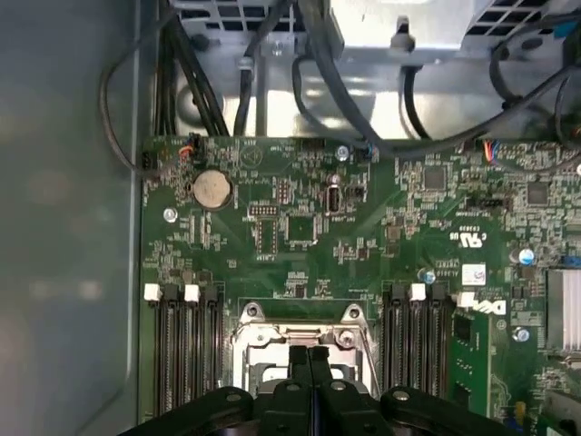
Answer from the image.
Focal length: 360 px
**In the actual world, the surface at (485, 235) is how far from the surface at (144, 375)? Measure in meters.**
About 0.202 meters.

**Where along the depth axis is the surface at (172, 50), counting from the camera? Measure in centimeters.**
Estimated at 21.3 centimeters.

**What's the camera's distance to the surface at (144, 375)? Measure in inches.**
Depth: 7.7 inches.

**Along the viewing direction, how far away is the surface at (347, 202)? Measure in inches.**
Around 7.8 inches.

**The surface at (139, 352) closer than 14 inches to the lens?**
Yep

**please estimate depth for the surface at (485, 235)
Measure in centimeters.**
Roughly 19.8 centimeters from the viewpoint.

